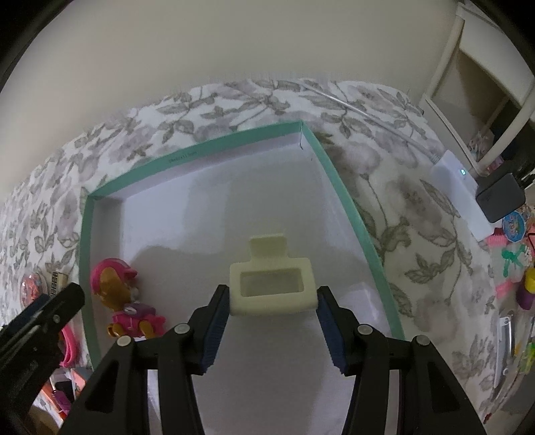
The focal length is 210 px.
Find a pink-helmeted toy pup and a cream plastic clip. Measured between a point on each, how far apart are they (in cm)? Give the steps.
Pink-helmeted toy pup: at (122, 301), depth ≈ 11.4 cm
Cream plastic clip: at (273, 287), depth ≈ 11.5 cm
Offset across the image ≈ 10.9 cm
Depth offset = 11.5 − 11.4 = 0.1 cm
Total distance = √(offset across the image² + depth offset²) = √(10.9² + 0.1²) = 10.9 cm
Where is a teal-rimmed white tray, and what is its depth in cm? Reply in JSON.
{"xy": [347, 200], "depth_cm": 14.0}
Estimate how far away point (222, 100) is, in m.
0.226
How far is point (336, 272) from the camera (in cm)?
14.7
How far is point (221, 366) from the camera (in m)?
0.123
